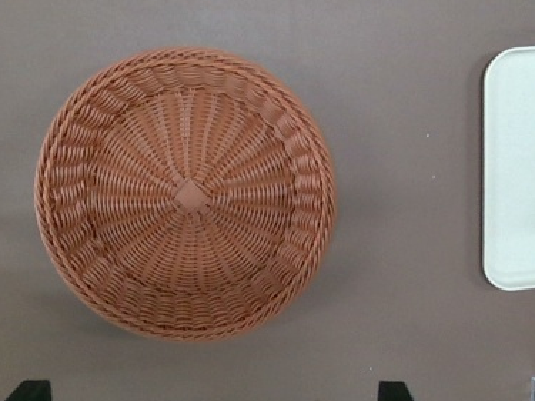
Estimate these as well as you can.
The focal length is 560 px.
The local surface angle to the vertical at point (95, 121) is 37 degrees.
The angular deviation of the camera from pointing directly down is 11 degrees.
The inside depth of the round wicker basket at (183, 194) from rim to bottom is 5 centimeters.
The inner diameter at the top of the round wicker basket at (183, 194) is 27 centimeters.
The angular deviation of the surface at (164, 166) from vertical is 89 degrees.
